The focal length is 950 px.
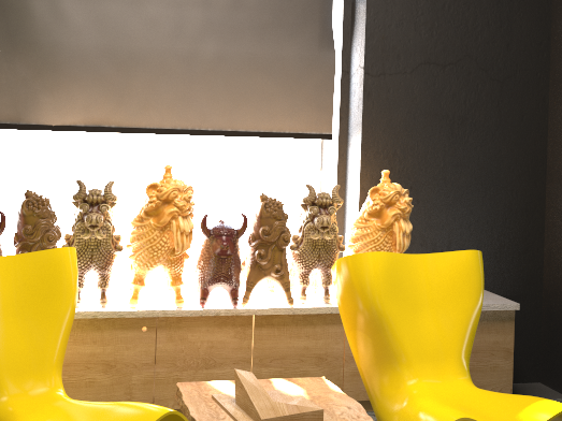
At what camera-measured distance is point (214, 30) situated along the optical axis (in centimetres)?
493

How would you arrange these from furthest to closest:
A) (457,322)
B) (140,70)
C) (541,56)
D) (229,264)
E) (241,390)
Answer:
(541,56) > (140,70) > (229,264) > (457,322) > (241,390)

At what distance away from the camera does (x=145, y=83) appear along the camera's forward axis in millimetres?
4859

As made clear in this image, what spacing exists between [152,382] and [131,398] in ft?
0.37

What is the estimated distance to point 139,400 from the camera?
4.42 meters

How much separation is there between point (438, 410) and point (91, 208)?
1.73 m

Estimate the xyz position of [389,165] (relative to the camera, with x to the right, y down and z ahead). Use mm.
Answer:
(575, -238, 5067)

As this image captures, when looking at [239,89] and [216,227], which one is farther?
[239,89]

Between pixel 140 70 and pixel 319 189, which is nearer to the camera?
pixel 140 70

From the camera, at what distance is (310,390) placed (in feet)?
13.2

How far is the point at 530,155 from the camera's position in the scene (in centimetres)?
530

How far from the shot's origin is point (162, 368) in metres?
4.43

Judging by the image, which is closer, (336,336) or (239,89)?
(336,336)

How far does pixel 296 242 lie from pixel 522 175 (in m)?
1.48

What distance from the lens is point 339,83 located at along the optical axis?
5.19 m

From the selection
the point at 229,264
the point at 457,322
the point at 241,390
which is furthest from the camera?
the point at 229,264

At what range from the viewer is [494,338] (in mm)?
4904

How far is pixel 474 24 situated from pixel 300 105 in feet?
3.45

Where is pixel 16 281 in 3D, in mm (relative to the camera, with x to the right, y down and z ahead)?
(-984, 263, 3577)

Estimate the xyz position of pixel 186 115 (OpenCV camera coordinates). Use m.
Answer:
(-0.49, -0.50, 4.95)

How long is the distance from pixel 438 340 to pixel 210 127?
1.72m

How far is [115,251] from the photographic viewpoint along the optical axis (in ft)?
14.2

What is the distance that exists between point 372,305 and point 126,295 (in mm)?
1334
